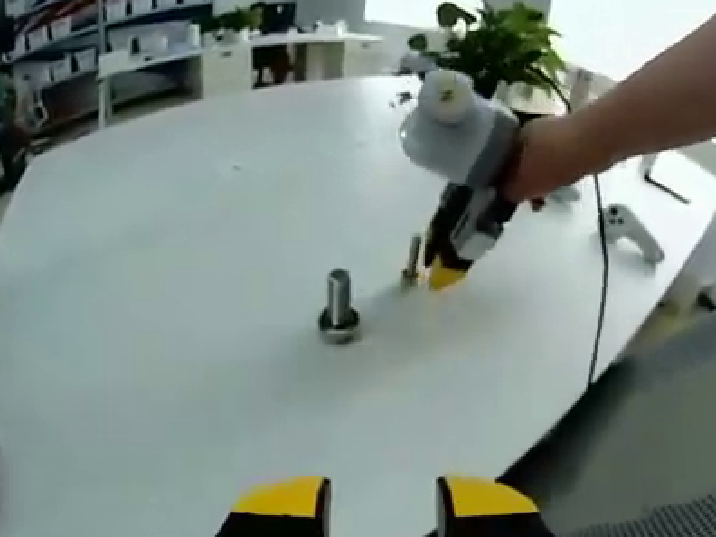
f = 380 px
Out of pixel (590, 295) and pixel (197, 203), the one further from the camera is pixel (197, 203).
In this image, the depth of pixel (537, 49) is roughly 82.2 centimetres.
The range from the camera to pixel (207, 4) is 401.2 centimetres.
The range from the camera to pixel (136, 46) is 389.3 centimetres.
